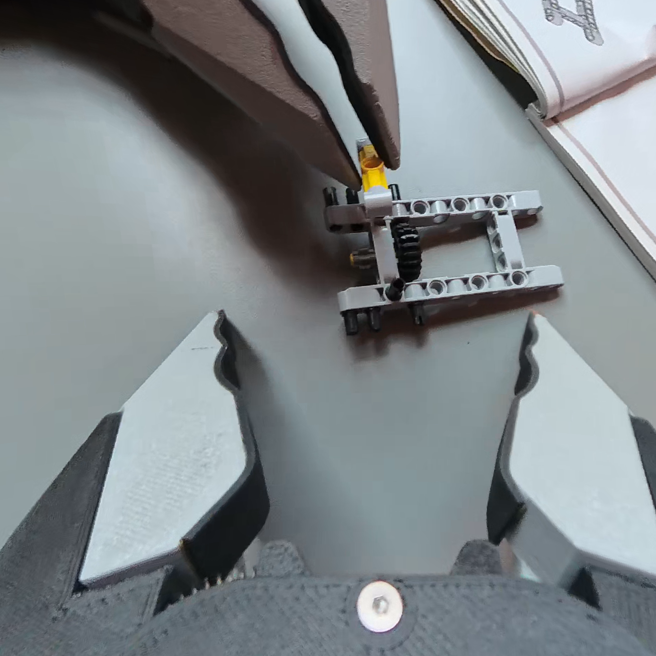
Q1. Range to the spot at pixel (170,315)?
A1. 15.8 centimetres.

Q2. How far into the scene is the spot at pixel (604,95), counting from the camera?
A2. 15.5 centimetres.

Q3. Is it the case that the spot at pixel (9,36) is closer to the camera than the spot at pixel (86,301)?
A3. No.

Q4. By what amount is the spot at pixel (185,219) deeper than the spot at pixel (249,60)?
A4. 6.3 centimetres.

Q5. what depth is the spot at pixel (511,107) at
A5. 16.4 centimetres.

